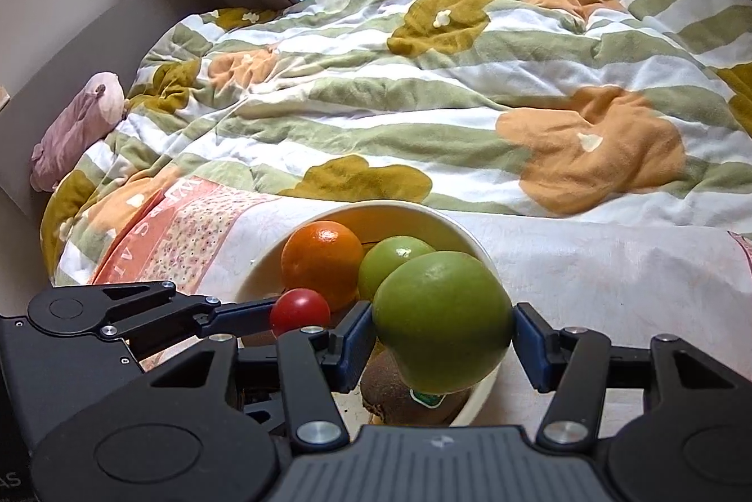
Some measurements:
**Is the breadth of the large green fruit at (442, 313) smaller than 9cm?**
yes

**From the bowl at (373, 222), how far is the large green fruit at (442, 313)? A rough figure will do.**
approx. 19cm

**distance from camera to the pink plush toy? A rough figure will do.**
approx. 86cm

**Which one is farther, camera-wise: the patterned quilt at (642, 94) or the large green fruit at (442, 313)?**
the patterned quilt

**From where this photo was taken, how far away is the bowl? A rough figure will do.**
approx. 31cm

